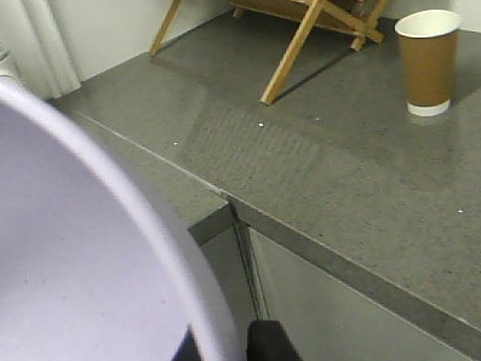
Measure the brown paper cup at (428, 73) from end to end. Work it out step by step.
Physical span ≈ 15.1 cm
Edge pixels: (428, 10), (428, 115)
Span in pixels = 115 - 10 = 105 px
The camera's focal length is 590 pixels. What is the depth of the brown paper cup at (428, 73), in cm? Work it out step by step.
Distance from the camera = focal length × physical span / span in pixels = 590 × 15.1 / 105 = 84.8 cm
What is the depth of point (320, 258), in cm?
73.4
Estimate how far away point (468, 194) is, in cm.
73.4
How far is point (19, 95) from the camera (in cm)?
10.8
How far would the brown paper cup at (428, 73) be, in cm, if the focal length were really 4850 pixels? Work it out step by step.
Distance from the camera = focal length × physical span / span in pixels = 4850 × 15.1 / 105 = 697.5 cm
